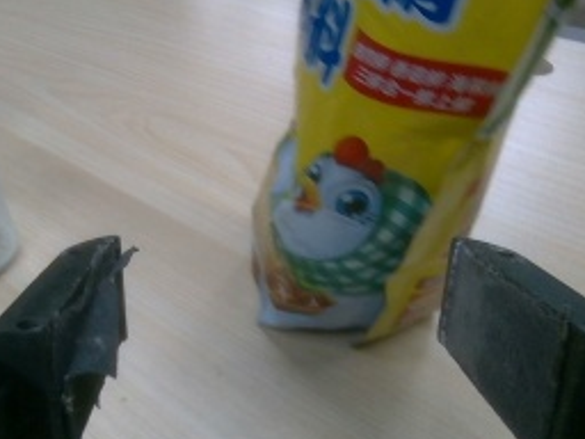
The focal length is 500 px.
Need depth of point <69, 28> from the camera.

Roughly 45.1 cm

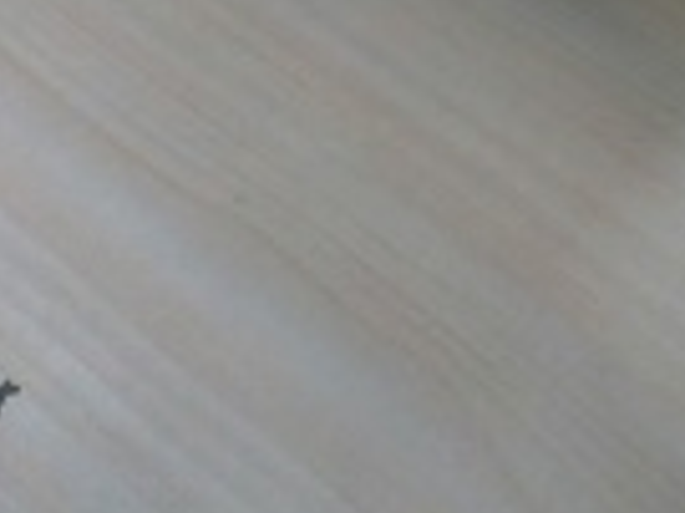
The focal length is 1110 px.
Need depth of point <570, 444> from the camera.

Roughly 14.6 cm

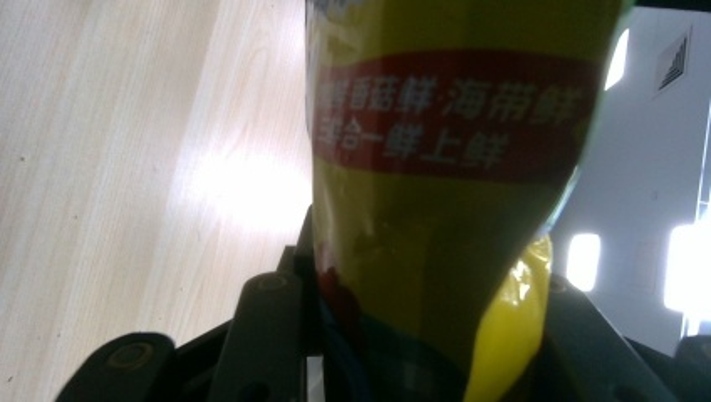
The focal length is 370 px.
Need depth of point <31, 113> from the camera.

Roughly 14.8 cm

